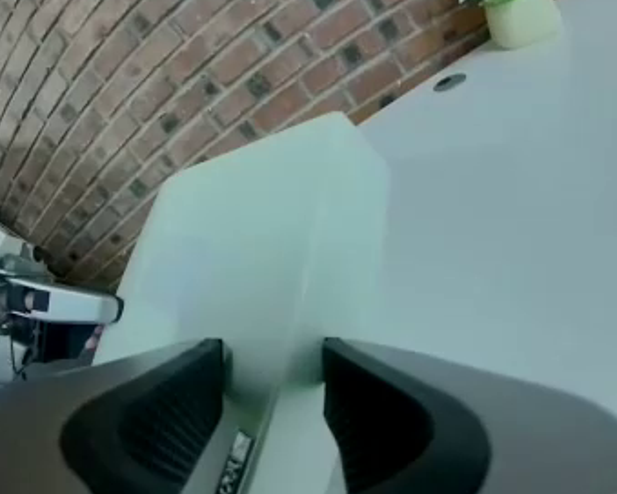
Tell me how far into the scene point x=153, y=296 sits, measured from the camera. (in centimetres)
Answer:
16.0 cm.
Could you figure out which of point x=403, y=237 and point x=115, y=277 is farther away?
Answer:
Point x=115, y=277.
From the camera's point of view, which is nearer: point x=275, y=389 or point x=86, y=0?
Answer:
Point x=275, y=389.
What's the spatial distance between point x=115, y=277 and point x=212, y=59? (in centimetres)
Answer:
68.4 cm.
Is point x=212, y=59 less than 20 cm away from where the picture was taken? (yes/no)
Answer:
No.
